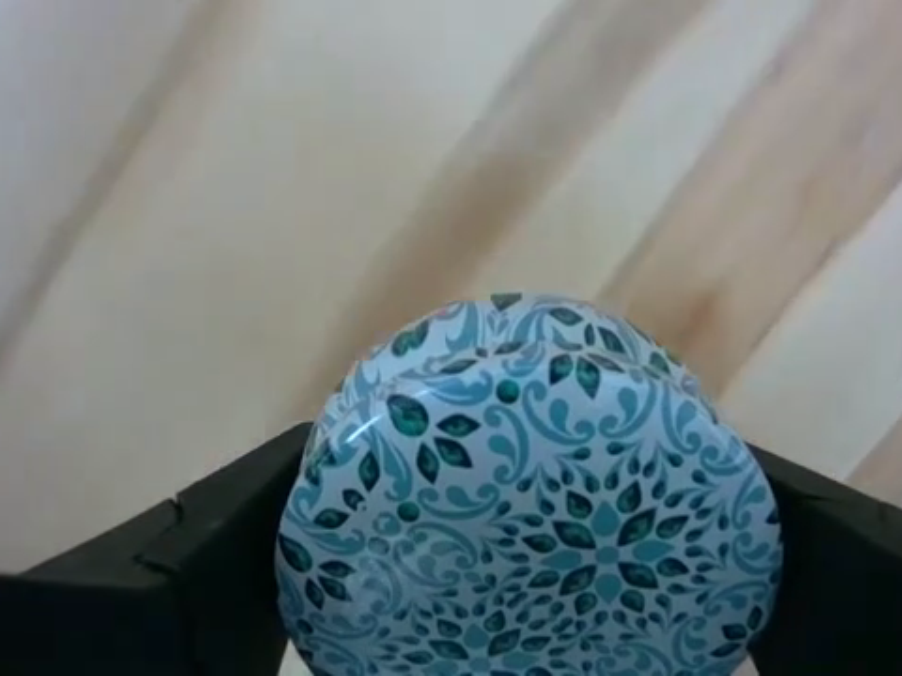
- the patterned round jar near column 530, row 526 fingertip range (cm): 3.9
